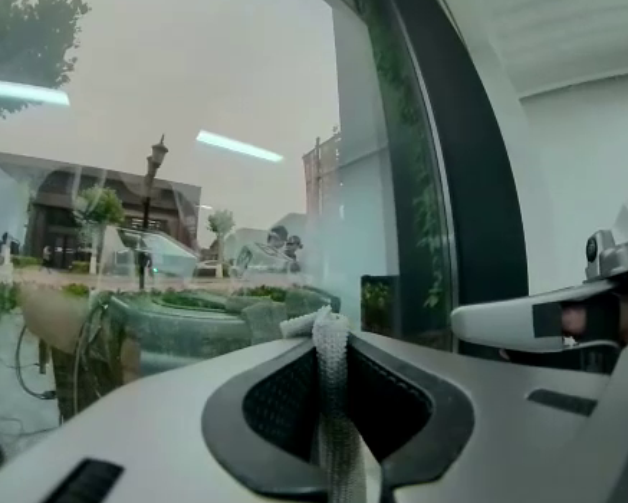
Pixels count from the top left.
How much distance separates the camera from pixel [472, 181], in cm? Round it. roughly 31 cm
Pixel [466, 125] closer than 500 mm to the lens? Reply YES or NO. YES
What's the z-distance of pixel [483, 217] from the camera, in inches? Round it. roughly 12 in
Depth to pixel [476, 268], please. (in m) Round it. roughly 0.30 m
